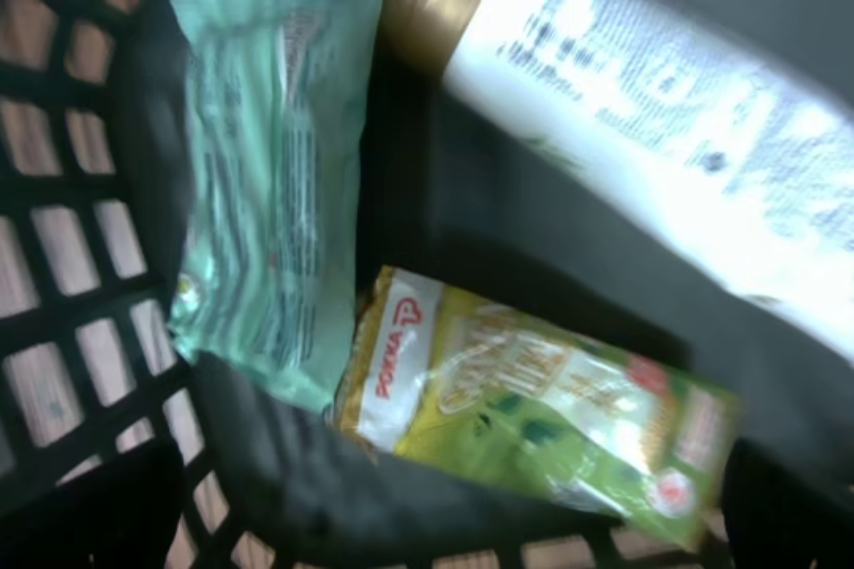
With respect to the picture, does the green packet located at <483, 392> head down or up to reach the mint-green packet located at <279, 49>? Return JSON. Answer: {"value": "up"}
If the mint-green packet located at <279, 49> were picked up and set down at the green packet located at <483, 392>, which way would it have moved across the image: left or right? Return JSON. Answer: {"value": "right"}
If we drive the gripper forward 0.044m, do the fingertips go past the point where they'd be even with the green packet located at <483, 392>? Return JSON. Answer: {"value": false}
